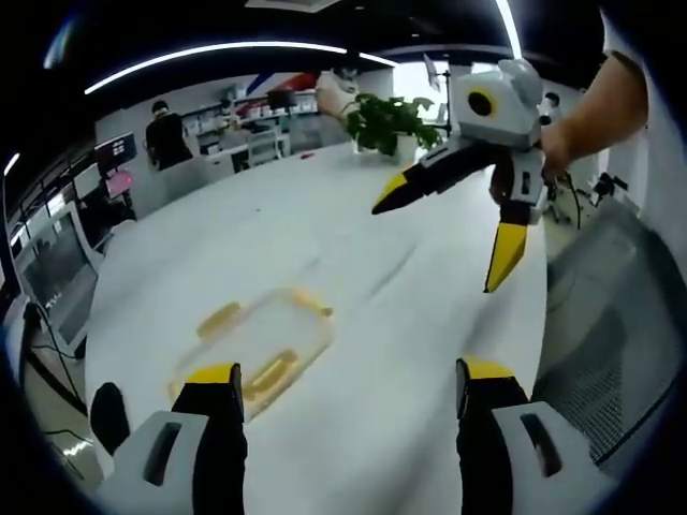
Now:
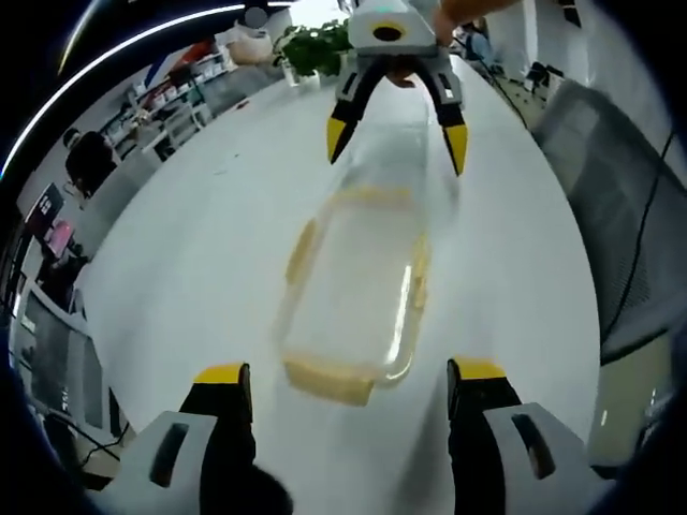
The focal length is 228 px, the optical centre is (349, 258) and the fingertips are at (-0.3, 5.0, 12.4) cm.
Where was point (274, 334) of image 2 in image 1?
[180, 360]
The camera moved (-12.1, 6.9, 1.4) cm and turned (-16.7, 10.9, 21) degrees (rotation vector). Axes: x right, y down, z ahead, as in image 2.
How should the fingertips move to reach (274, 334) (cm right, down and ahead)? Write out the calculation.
Match in image 1: (180, 360)
Lens distortion: too large to triangulate
Depth ≈ 18.1 cm
Right of the camera ≈ -6.4 cm
Down from the camera ≈ 6.5 cm
From the fingertips = (right, down, depth) - fingertips = (-6.4, 6.5, 18.1) - (-0.3, 5.0, 12.4) = (-6.1, 1.5, 5.7) cm
Between the fingers? no
